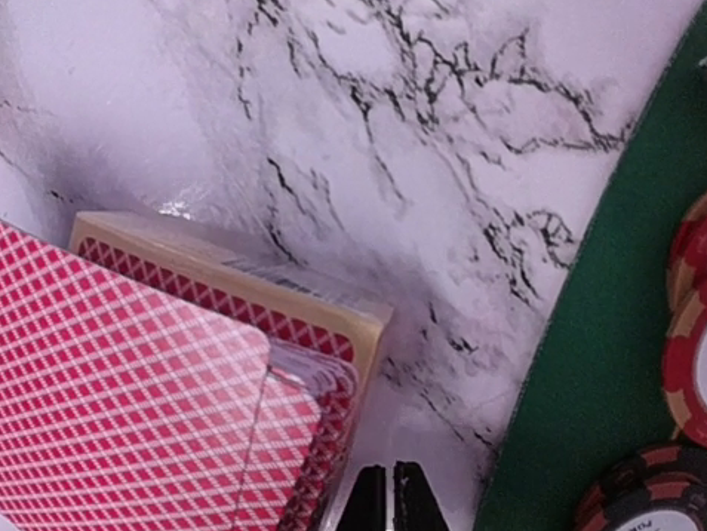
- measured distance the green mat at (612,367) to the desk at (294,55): 9.2 centimeters
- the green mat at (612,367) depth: 9.3 centimeters
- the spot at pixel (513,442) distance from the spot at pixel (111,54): 12.8 centimeters
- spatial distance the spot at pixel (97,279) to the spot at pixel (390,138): 6.0 centimeters
